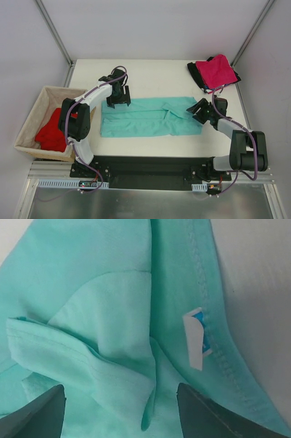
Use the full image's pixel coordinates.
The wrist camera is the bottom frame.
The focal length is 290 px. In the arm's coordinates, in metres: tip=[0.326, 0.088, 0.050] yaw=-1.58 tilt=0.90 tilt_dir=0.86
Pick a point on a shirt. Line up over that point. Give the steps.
Shirt: pixel (100, 347)
Spot straight below the gripper: (162, 370)
Offset right in the picture ~ -0.046 m
Offset up in the picture ~ 0.006 m
Picture right, in the arm's axes = (cos(yaw), sin(yaw)) = (cos(-1.58), sin(-1.58)) = (-0.009, -1.000)
Picture up, in the arm's axes = (-sin(yaw), cos(yaw)) = (1.000, -0.009)
Move = offset right * picture right + offset up * picture up = -0.046 * (-0.009, -1.000) + 0.006 * (1.000, -0.009) = (0.006, 0.046) m
New position = tip + move = (0.326, 0.088) + (0.006, 0.046) = (0.332, 0.134) m
Length of the move = sqrt(0.006**2 + 0.046**2) = 0.046 m
Lined up before the move (within 0.02 m)? 0.046 >= 0.02, so no
